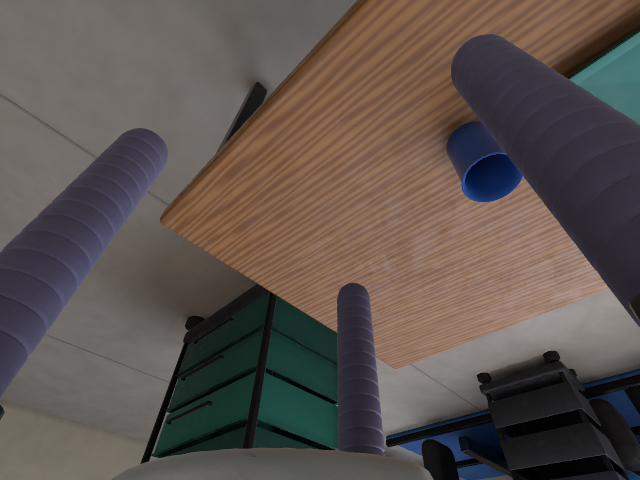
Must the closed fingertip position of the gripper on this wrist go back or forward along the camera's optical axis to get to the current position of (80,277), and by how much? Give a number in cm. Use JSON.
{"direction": "back", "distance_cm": 5.7}

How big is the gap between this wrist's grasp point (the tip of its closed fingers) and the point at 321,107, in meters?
0.44

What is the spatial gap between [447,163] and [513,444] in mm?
2578

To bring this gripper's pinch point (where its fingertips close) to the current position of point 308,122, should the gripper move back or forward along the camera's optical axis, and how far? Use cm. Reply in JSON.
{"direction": "forward", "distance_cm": 41.5}

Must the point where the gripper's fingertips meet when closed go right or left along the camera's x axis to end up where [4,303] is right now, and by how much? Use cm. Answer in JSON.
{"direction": "left", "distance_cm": 6.1}

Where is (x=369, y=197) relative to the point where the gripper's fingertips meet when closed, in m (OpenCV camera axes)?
(0.094, -0.058, 0.511)

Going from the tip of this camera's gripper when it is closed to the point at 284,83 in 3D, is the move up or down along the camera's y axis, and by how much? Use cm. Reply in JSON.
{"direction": "up", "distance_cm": 21.8}

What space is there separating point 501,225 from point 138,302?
225.1 cm

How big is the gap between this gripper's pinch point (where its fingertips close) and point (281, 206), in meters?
0.54

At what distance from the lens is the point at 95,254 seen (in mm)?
87

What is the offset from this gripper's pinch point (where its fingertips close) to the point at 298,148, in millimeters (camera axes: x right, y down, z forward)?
(-38, -135, 447)

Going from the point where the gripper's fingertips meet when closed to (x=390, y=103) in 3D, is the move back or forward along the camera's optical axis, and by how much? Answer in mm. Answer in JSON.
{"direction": "forward", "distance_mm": 390}

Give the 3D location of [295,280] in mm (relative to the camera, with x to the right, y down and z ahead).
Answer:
(-59, 98, 821)

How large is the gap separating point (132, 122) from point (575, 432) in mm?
3024

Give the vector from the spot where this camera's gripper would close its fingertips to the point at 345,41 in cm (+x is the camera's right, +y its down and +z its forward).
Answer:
(3.5, -25.4, 33.5)

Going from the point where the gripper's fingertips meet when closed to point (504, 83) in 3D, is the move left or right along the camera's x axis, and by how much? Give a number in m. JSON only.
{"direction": "right", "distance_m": 0.039}

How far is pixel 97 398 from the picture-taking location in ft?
10.93

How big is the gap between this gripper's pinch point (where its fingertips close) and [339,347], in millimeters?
73

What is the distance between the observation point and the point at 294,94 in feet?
1.72

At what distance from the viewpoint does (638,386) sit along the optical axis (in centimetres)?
254.0
